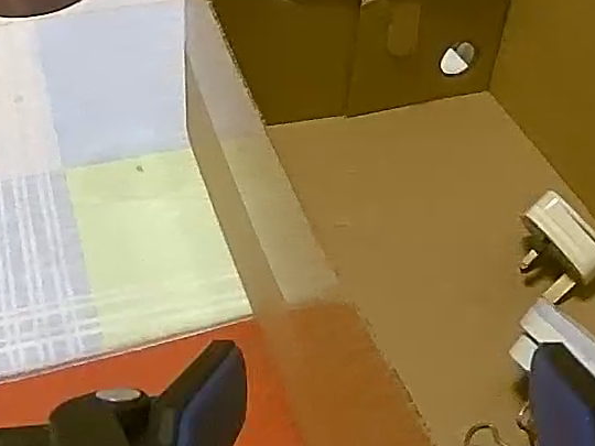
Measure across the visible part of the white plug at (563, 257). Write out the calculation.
Real span ≈ 4.8 cm
Opposite edges: (523, 214), (587, 284)
Apparent span = √((587 − 523)² + (284 − 214)²) = 95 px
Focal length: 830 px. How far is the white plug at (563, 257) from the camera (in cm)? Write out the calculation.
Depth = focal length × real span ÷ apparent span = 830 × 4.8 ÷ 95 = 41.9 cm
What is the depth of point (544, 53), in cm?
49.8
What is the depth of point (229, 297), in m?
0.399
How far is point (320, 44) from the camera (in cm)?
47.9
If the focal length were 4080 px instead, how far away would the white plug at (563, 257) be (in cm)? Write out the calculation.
Depth = focal length × real span ÷ apparent span = 4080 × 4.8 ÷ 95 = 206.1 cm
